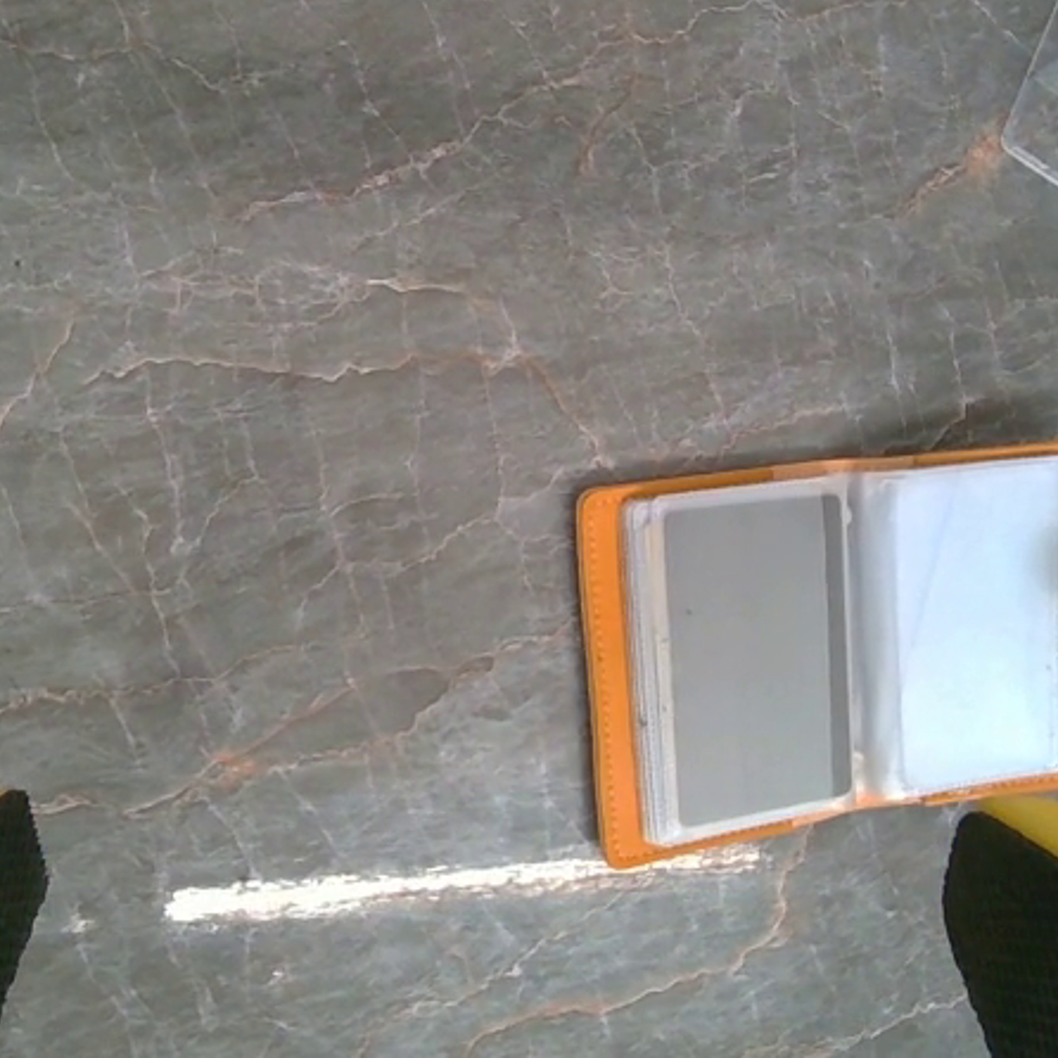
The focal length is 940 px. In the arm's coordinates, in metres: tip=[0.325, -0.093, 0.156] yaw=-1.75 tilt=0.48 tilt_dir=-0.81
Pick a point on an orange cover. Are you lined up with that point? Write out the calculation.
Orange cover: pixel (601, 546)
Where the gripper would land: (327, 594)
Offset right in the picture ≈ 0.069 m
Offset up in the picture ≈ 0.010 m
Picture right, in the arm's axes = (cos(yaw), sin(yaw)) = (cos(-1.75), sin(-1.75)) = (-0.178, -0.984)
Picture up, in the arm's axes = (-sin(yaw), cos(yaw)) = (0.984, -0.178)
Move = offset right × picture right + offset up × picture up = 0.069 × (-0.178, -0.984) + 0.010 × (0.984, -0.178) = (-0.002, -0.070) m
Goal = tip + move = (0.325, -0.093) + (-0.002, -0.070) = (0.323, -0.163) m
Distance to move = √((-0.002)² + (-0.070)²) = 0.070 m
Lined up (within 0.02 m)? 0.070 ≥ 0.02, so no
